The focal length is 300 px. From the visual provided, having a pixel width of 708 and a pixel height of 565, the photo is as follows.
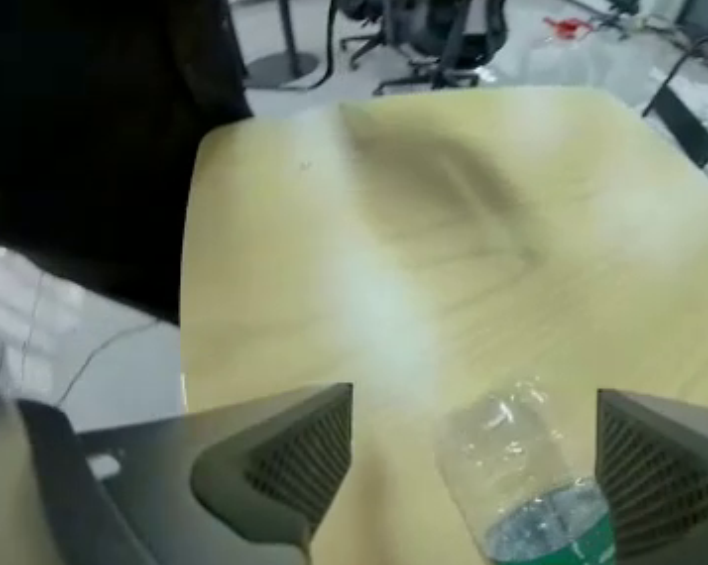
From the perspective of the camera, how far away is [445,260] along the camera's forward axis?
0.247 metres

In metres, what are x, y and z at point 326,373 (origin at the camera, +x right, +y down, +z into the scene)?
(-0.022, 0.066, 0.227)

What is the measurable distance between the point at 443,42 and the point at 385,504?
55.49 inches

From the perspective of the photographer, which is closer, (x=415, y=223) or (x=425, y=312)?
(x=425, y=312)

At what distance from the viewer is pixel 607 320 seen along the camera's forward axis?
193mm

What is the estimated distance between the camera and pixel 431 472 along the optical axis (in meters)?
0.183

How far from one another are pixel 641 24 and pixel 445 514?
21.217 ft

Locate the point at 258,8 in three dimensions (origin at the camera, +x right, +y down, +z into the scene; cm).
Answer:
(-134.0, -289.2, 269.7)

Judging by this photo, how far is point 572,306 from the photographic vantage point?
0.207m

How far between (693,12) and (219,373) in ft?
26.807

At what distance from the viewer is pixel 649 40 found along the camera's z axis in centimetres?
206.2

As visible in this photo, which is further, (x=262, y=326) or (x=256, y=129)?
(x=256, y=129)

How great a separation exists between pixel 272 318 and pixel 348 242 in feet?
0.288

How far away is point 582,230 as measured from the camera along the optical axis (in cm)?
23.3

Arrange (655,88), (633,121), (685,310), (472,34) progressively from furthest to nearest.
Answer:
(655,88) → (472,34) → (633,121) → (685,310)

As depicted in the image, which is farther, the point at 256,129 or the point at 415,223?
the point at 256,129

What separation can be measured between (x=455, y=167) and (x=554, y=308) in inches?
7.06

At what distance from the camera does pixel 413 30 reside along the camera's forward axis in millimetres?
994

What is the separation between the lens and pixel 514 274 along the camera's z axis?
0.229 metres

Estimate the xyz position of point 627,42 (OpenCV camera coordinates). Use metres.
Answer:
(3.315, -3.233, 2.004)

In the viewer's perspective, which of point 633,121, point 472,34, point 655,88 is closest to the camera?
point 633,121

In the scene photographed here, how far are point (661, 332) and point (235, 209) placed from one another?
42.7 centimetres

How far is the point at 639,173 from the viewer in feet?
0.819
